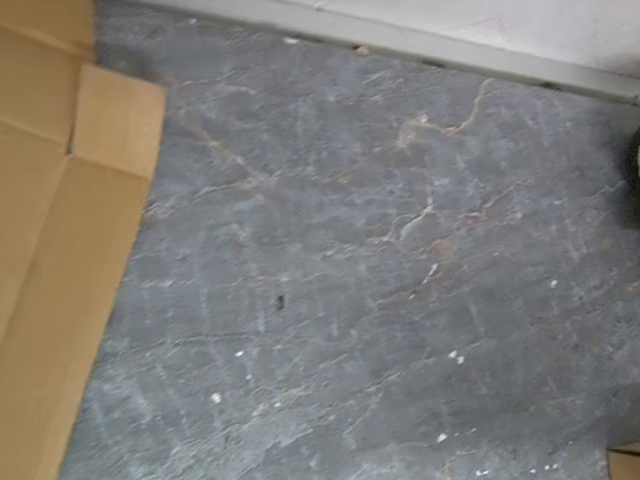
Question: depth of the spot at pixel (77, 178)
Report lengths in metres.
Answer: around 0.310 m

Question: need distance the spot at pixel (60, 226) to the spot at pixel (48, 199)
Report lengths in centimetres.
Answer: around 1.6 cm

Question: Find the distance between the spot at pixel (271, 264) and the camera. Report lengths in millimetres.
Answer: around 333 mm

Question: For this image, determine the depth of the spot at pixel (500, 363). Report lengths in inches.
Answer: around 14.4 in

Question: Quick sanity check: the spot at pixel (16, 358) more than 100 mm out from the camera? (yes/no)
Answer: yes

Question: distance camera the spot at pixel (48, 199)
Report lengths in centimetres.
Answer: around 30.5 cm

